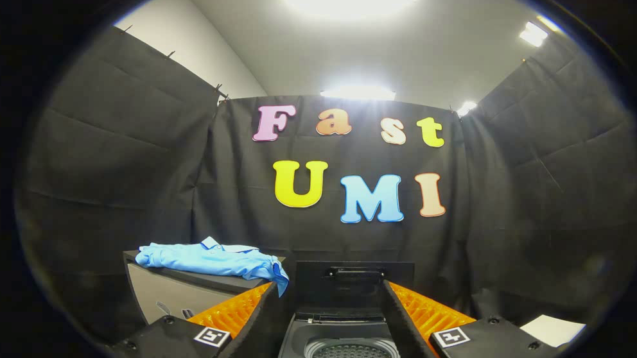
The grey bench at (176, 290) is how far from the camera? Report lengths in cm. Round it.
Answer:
30 centimeters
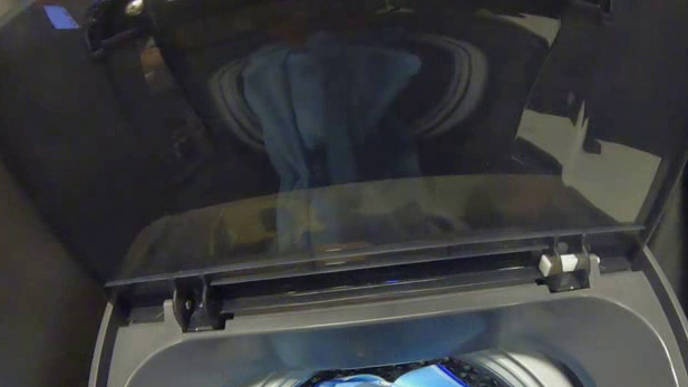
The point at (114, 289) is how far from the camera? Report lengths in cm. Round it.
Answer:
20 centimeters
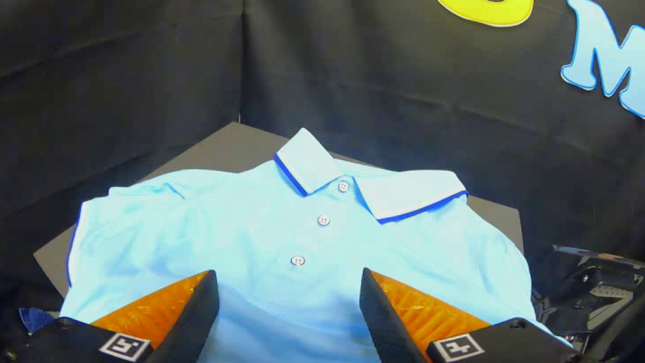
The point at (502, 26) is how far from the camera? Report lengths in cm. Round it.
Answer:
55 centimeters
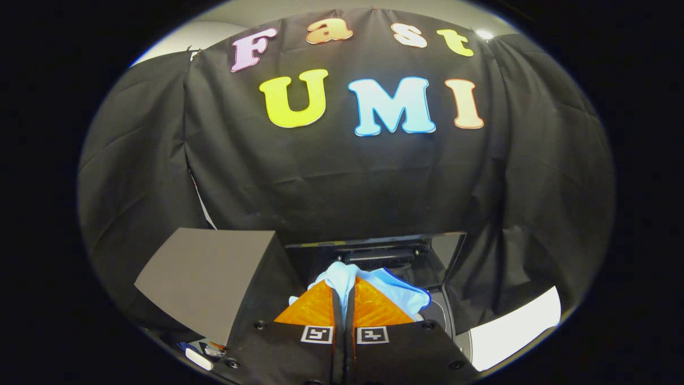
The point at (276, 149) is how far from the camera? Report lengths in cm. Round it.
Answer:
86 centimeters
